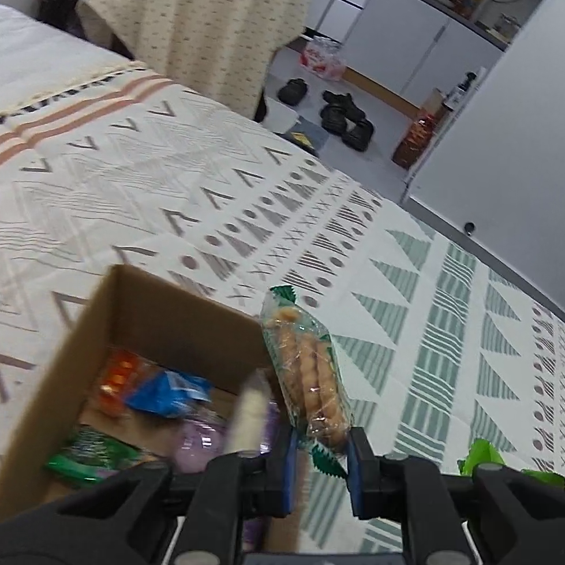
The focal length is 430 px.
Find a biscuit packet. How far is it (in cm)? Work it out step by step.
Pixel: (307, 377)
Opposite edges: (278, 379), (336, 359)
Size in pixels = sqrt((336 - 278)^2 + (379 - 359)^2) = 61 px
Physical size: about 2.2 cm
Distance from the camera = focal length * physical size / size in pixels = 430 * 2.2 / 61 = 15.5 cm
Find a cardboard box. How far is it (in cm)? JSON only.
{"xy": [56, 365], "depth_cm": 19.5}
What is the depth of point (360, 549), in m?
0.298
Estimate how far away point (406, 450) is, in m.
0.377
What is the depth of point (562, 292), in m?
1.572
